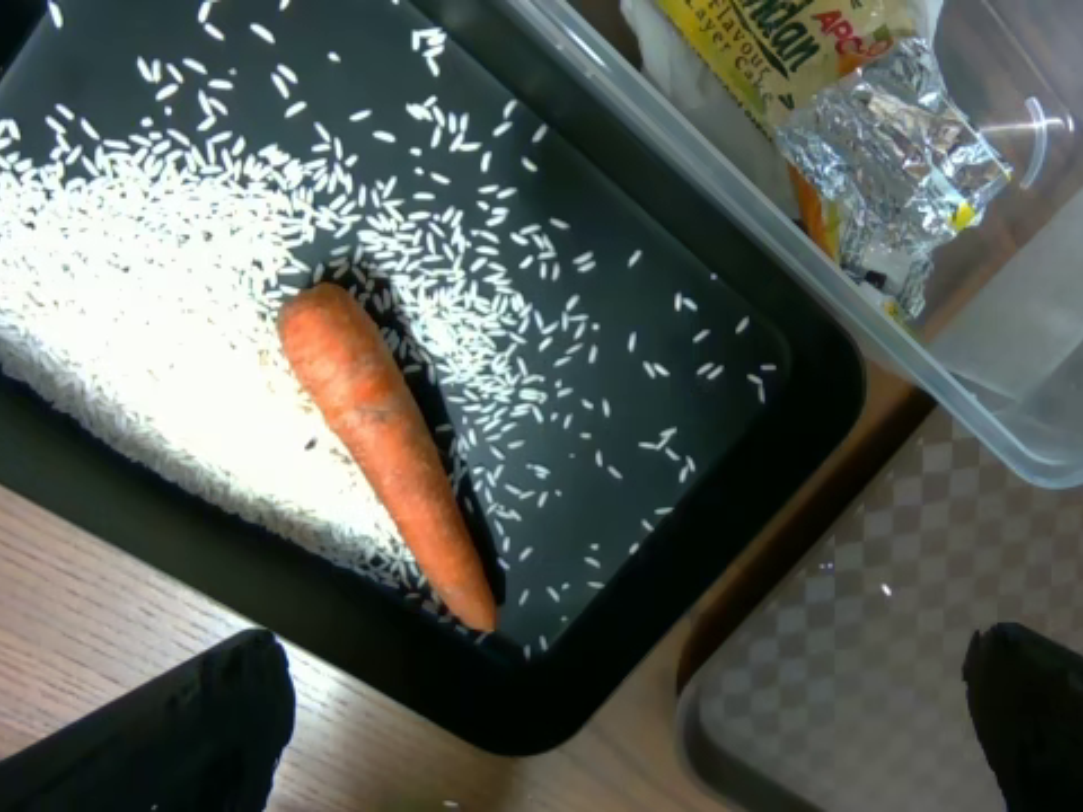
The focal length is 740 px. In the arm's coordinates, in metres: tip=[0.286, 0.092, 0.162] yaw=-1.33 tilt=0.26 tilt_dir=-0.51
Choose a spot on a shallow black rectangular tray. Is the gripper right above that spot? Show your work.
Shallow black rectangular tray: at (515, 702)
Going straight down, the gripper lands at: (534, 375)
Offset right in the picture: about -0.011 m
Offset up in the picture: about -0.128 m
Picture right, in the arm's axes = (cos(yaw), sin(yaw)) = (cos(-1.33), sin(-1.33)) = (0.238, -0.971)
Picture up, in the arm's axes = (-sin(yaw), cos(yaw)) = (0.971, 0.238)
Move = offset right * picture right + offset up * picture up = -0.011 * (0.238, -0.971) + (-0.128) * (0.971, 0.238) = (-0.127, -0.020) m
New position = tip + move = (0.286, 0.092) + (-0.127, -0.020) = (0.159, 0.072) m
Distance to move = sqrt((-0.127)^2 + (-0.020)^2) = 0.129 m
Lined up (within 0.02 m)? 0.129 >= 0.02, so no
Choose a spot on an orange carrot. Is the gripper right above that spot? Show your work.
Orange carrot: at (335, 348)
Going straight down, the gripper lands at: (534, 375)
Offset right in the picture: about -0.061 m
Offset up in the picture: about 0.016 m
Picture right, in the arm's axes = (cos(yaw), sin(yaw)) = (cos(-1.33), sin(-1.33)) = (0.238, -0.971)
Picture up, in the arm's axes = (-sin(yaw), cos(yaw)) = (0.971, 0.238)
Move = offset right * picture right + offset up * picture up = -0.061 * (0.238, -0.971) + 0.016 * (0.971, 0.238) = (0.001, 0.063) m
New position = tip + move = (0.286, 0.092) + (0.001, 0.063) = (0.287, 0.155) m
Distance to move = sqrt(0.001^2 + 0.063^2) = 0.063 m
Lined up (within 0.02 m)? 0.063 >= 0.02, so no
